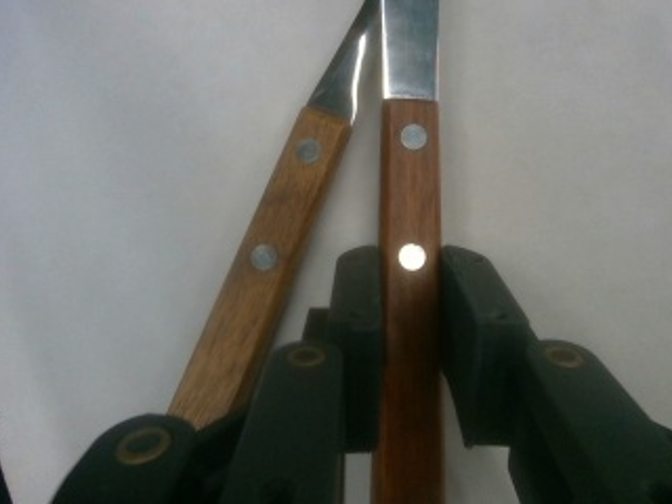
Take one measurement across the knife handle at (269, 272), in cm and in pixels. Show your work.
Actual size ≈ 1.2 cm
Edges: (236, 258), (292, 283)
Size in pixels = sqrt((292 - 236)^2 + (283 - 258)^2) = 61 px
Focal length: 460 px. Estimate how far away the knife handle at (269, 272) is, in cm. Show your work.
Depth = focal length * actual size / size in pixels = 460 * 1.2 / 61 = 9.0 cm
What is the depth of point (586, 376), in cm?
6.2
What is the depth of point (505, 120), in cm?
11.9
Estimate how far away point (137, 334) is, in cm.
11.7
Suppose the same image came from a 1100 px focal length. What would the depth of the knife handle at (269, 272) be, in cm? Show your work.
Depth = focal length * actual size / size in pixels = 1100 * 1.2 / 61 = 21.6 cm
